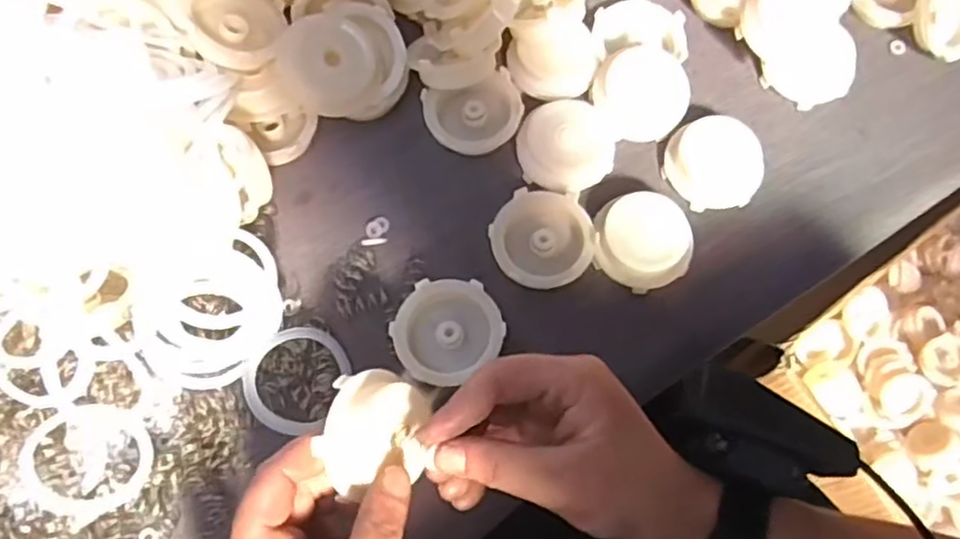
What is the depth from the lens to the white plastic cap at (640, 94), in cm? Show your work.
Edges: (590, 94), (691, 94)
Real size parallel to the image plane: about 5.8 cm
Apparent size = 691 - 590 = 101 px
Focal length: about 690 px
Distance = focal length * real size / apparent size = 690 * 5.8 / 101 = 39.6 cm
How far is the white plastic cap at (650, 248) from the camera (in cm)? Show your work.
Edges: (644, 190), (644, 294)
Real size parallel to the image plane: about 5.5 cm
Apparent size = 294 - 190 = 104 px
Distance = focal length * real size / apparent size = 690 * 5.5 / 104 = 36.5 cm
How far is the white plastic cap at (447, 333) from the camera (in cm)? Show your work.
Edges: (388, 333), (506, 333)
Real size parallel to the image plane: about 6.0 cm
Apparent size = 506 - 388 = 118 px
Distance = focal length * real size / apparent size = 690 * 6.0 / 118 = 35.1 cm
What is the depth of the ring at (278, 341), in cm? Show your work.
Edges: (322, 329), (267, 428)
Real size parallel to the image plane: about 5.6 cm
Apparent size = sqrt((322 - 267)^2 + (428 - 329)^2) = 113 px
Distance = focal length * real size / apparent size = 690 * 5.6 / 113 = 34.2 cm
